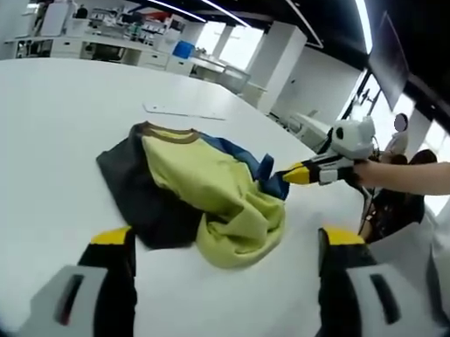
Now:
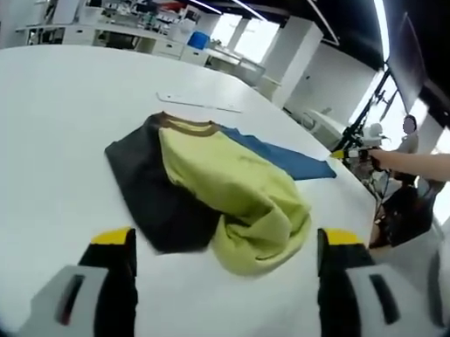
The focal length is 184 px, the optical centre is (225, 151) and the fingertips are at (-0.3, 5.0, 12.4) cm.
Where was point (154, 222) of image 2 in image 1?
[143, 222]
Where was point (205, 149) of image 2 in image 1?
[186, 155]
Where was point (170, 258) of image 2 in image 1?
[159, 254]
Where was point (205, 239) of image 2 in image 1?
[190, 236]
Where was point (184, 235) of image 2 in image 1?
[171, 233]
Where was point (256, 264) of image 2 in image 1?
[236, 258]
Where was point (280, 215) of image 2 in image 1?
[255, 212]
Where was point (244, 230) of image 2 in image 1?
[222, 226]
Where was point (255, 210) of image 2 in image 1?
[233, 209]
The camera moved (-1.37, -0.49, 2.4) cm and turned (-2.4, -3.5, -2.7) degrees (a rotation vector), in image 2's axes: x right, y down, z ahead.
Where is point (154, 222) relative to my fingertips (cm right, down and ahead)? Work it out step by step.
Same point in image 1: (143, 222)
Lens distortion: too large to triangulate
Estimated depth: about 17.7 cm
Right of the camera: about -7.6 cm
Down from the camera: about 7.6 cm
Offset = (right, down, depth) - fingertips = (-7.6, 7.6, 17.7) - (-0.3, 5.0, 12.4) = (-7.3, 2.6, 5.3) cm
Between the fingers? no
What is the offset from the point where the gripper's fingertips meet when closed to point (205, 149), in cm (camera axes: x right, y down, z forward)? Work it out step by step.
Same point in image 1: (186, 155)
Lens distortion: small
With the camera's turn undone = (186, 155) rotated by (2.4, 3.5, 2.7) degrees = (198, 146)
Shift in x = 198 - 205 = -7 px, too small to triangulate
Estimated depth: about 33.4 cm
Right of the camera = (x - centre x) * depth / focal length = (205 - 225) * 33.4 / 184 = -3.6 cm
Down from the camera = (y - centre y) * depth / focal length = (149 - 151) * 33.4 / 184 = -0.4 cm
Offset = (right, down, depth) - fingertips = (-3.6, -0.4, 33.4) - (-0.3, 5.0, 12.4) = (-3.3, -5.4, 21.0) cm
Between the fingers? no
